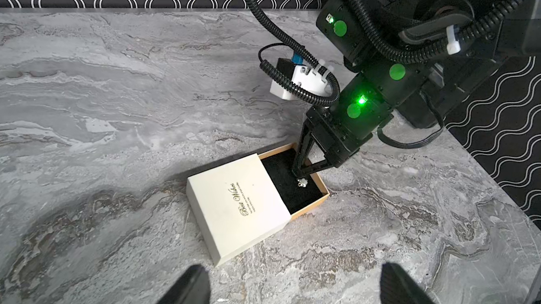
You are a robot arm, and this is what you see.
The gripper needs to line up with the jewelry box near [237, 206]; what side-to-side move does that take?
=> left: 2.6 inches
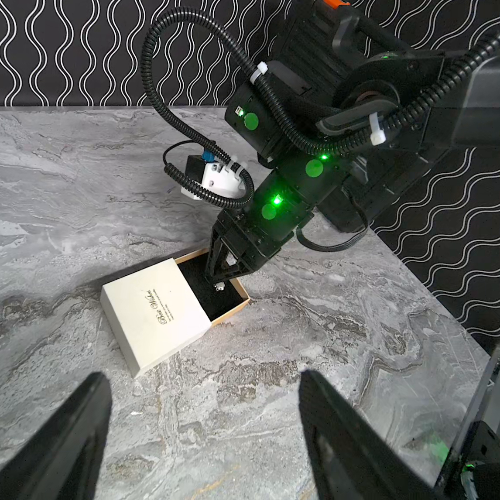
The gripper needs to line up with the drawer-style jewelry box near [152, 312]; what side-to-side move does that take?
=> left: 2.3 inches
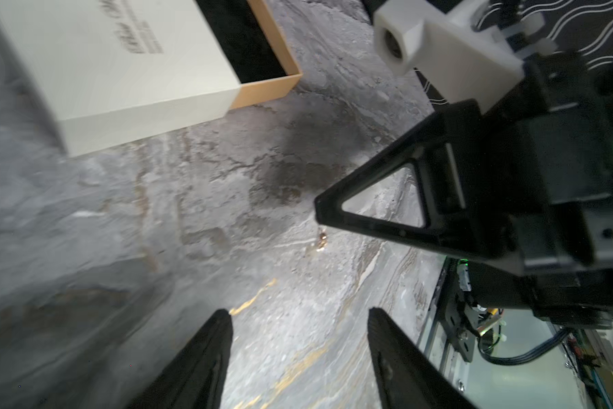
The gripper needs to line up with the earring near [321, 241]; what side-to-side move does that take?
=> right: 0.7 inches
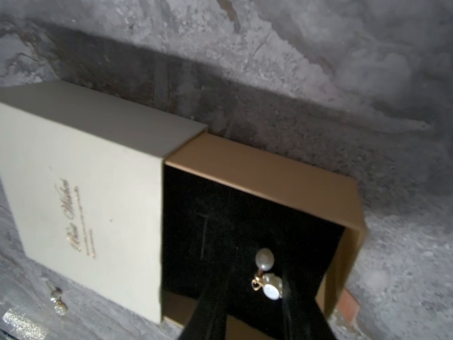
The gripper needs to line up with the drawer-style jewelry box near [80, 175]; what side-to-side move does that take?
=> left: 2.9 inches
